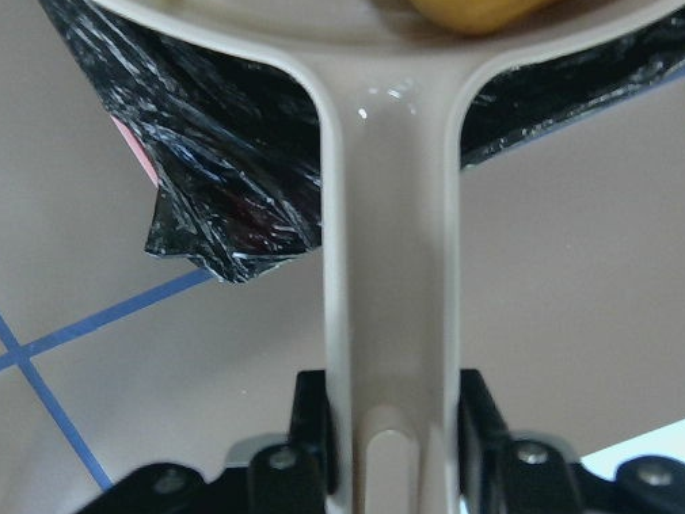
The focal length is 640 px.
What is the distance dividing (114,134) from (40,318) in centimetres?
13.7

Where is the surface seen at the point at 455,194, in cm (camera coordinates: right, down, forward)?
(2.5, -1.4, 14.1)

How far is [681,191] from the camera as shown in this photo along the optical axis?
405mm

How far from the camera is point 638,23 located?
156mm

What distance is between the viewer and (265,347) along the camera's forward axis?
1.422ft

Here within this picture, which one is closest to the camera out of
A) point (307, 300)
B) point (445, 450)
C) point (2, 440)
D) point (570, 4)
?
point (445, 450)

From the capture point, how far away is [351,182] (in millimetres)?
145

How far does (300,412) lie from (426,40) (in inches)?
4.37

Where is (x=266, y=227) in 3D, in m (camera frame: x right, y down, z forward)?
(-0.037, -0.014, 0.305)

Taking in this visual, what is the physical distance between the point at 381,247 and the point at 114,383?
1.146ft

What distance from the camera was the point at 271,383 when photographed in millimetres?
441

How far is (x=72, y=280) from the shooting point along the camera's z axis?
0.420m

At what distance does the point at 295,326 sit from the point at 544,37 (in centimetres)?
30.4

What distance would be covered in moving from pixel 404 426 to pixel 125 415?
0.354 meters

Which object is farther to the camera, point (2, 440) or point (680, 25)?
point (2, 440)

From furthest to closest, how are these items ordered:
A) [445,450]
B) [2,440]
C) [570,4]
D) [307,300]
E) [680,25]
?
[2,440], [307,300], [680,25], [570,4], [445,450]

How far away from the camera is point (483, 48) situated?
15.2 cm

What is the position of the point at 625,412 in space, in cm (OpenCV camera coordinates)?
(20.1, 11.1, 44.8)

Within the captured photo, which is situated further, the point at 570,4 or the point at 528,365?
the point at 528,365

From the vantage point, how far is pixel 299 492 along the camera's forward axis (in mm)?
100

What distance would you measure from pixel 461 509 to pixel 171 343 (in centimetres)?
32.0

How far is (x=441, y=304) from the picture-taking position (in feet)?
0.467

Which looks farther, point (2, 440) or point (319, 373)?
point (2, 440)
